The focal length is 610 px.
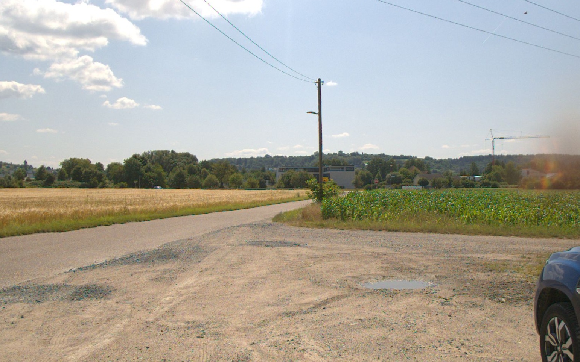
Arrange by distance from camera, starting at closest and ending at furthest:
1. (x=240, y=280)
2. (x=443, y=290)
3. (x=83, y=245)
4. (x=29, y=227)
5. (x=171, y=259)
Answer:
(x=443, y=290)
(x=240, y=280)
(x=171, y=259)
(x=83, y=245)
(x=29, y=227)

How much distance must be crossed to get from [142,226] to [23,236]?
480cm

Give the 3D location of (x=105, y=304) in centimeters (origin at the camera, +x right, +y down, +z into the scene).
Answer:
(-244, 156, 814)

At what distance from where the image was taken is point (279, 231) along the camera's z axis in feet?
65.1

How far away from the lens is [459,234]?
18.0 meters

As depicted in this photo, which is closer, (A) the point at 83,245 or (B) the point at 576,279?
(B) the point at 576,279

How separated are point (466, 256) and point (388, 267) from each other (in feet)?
8.11

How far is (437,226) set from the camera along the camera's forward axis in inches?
751

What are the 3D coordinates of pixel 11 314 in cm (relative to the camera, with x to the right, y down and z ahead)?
(-335, 153, 745)

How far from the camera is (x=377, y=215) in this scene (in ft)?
78.2

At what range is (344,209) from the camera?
2617cm

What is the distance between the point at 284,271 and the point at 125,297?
3.27 metres

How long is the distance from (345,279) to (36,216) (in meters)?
14.2

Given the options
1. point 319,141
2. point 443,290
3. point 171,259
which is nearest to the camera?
point 443,290

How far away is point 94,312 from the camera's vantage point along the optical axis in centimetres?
763

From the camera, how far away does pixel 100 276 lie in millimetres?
10180

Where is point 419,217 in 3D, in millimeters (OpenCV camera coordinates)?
(4490, 1212, 21023)

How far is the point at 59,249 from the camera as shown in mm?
14081

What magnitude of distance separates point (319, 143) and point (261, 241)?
24712 millimetres

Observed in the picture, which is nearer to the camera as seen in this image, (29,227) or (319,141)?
(29,227)

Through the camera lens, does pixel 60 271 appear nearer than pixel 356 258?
Yes

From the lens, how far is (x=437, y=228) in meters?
18.9

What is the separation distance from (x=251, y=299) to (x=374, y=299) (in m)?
1.71
